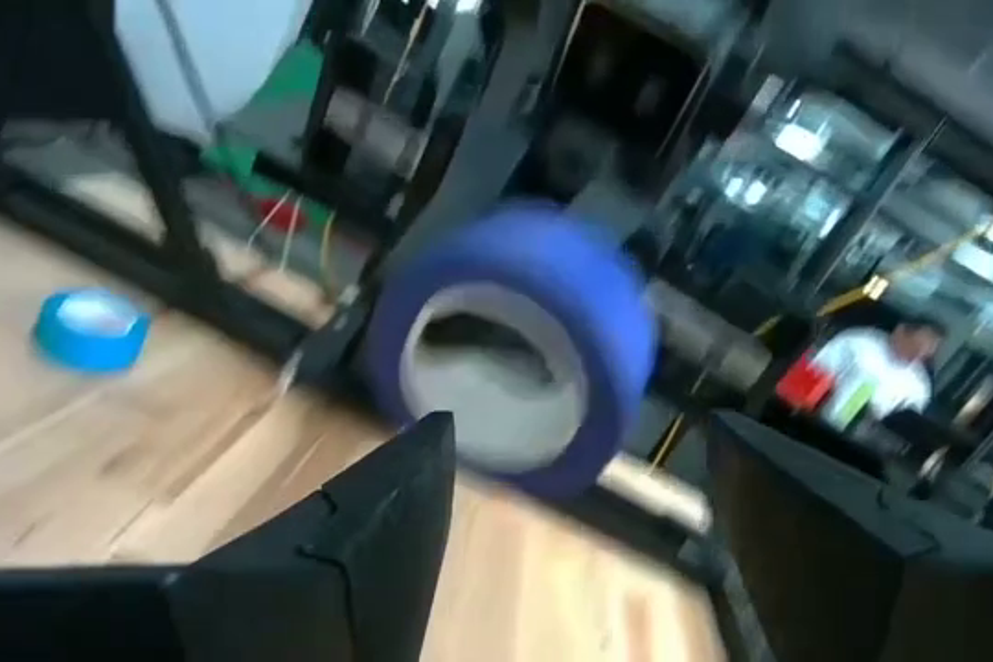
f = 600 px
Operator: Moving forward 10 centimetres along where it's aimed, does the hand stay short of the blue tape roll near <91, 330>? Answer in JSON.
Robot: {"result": true}
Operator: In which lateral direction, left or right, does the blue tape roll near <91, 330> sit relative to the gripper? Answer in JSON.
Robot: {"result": "left"}
